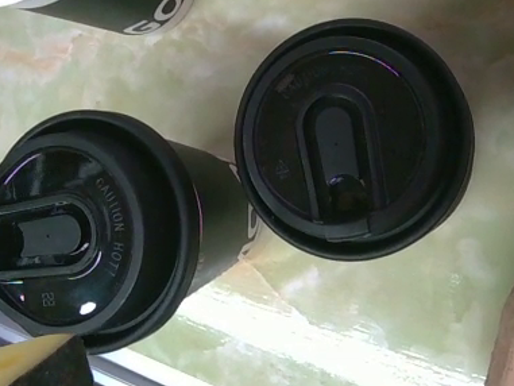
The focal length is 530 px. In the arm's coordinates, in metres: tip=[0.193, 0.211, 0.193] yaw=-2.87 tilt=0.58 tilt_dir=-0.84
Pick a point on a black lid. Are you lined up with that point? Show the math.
Black lid: at (73, 235)
Where the gripper would land: (426, 245)
Offset right in the picture ~ -0.106 m
Offset up in the picture ~ 0.016 m
Picture right, in the arm's axes = (cos(yaw), sin(yaw)) = (cos(-2.87), sin(-2.87)) = (-0.963, -0.268)
Picture up, in the arm's axes = (-sin(yaw), cos(yaw)) = (0.268, -0.963)
Move = offset right * picture right + offset up * picture up = -0.106 * (-0.963, -0.268) + 0.016 * (0.268, -0.963) = (0.106, 0.013) m
Goal = tip + move = (0.193, 0.211) + (0.106, 0.013) = (0.299, 0.224) m
Length of the move = sqrt(0.106**2 + 0.013**2) = 0.107 m
Lined up (within 0.02 m)? 0.107 >= 0.02, so no
